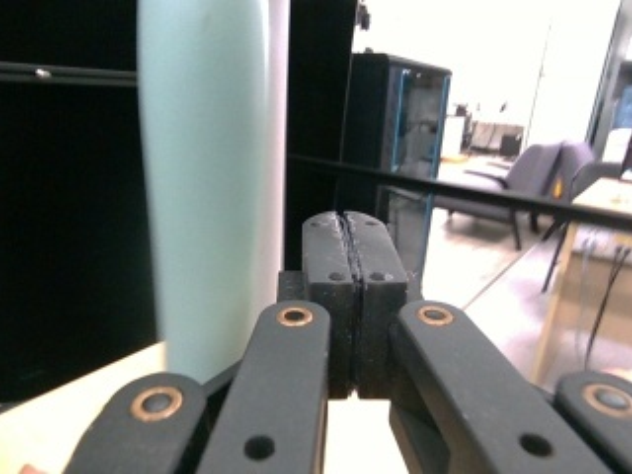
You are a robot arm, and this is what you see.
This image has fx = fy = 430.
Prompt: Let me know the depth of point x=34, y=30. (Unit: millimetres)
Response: 924

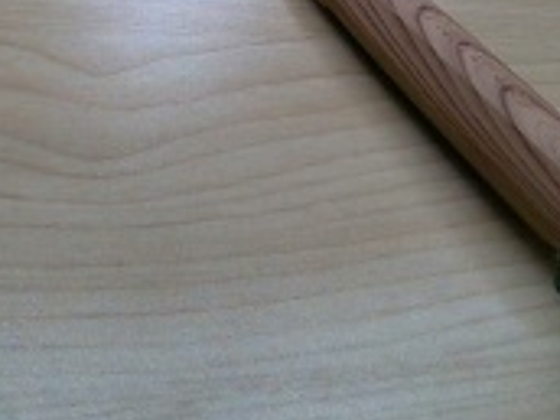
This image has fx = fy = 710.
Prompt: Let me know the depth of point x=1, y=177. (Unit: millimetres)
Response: 133

